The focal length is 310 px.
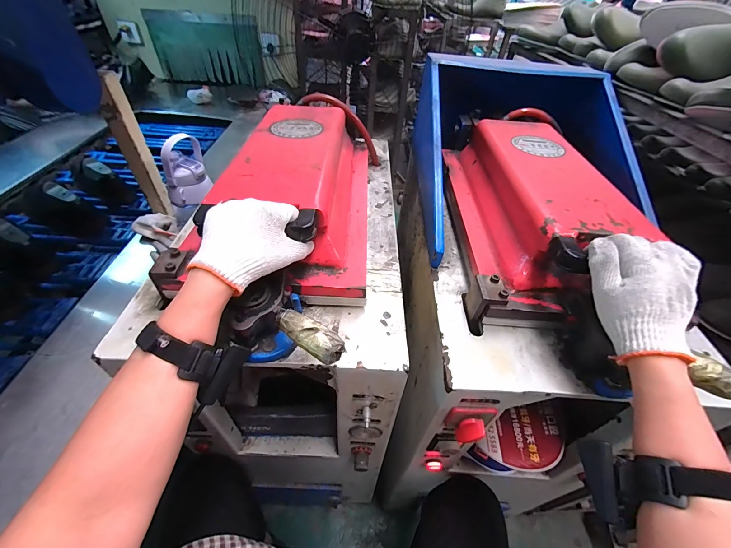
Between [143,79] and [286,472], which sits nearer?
[286,472]

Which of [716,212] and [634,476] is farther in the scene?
[716,212]

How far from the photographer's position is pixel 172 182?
70.0cm

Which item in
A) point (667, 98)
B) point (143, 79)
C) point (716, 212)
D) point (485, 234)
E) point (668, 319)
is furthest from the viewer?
point (143, 79)

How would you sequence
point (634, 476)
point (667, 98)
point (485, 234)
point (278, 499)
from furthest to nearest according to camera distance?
point (278, 499), point (667, 98), point (485, 234), point (634, 476)

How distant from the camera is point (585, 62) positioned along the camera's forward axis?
0.786 m

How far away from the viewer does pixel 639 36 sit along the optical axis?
712mm

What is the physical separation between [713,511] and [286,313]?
403mm

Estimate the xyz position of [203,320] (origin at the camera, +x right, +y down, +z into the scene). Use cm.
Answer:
(-15.8, 4.5, 30.7)

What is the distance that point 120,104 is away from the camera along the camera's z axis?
63.7 cm

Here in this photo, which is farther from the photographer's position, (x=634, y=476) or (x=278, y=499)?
(x=278, y=499)

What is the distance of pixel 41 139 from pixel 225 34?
957 millimetres

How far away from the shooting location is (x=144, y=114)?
1.278m

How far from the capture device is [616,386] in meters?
0.374

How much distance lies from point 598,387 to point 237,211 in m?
0.478

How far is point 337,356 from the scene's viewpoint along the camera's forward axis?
34.9 centimetres

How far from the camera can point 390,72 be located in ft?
5.684

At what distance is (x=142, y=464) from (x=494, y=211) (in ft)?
1.854

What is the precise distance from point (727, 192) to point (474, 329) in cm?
82.0

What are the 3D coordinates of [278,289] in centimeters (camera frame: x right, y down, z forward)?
(-10.8, 1.9, 38.9)

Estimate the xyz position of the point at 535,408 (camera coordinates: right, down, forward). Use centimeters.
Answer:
(35.9, 28.4, 66.1)

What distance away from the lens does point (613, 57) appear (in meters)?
0.714

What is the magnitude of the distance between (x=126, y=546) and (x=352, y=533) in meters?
0.924
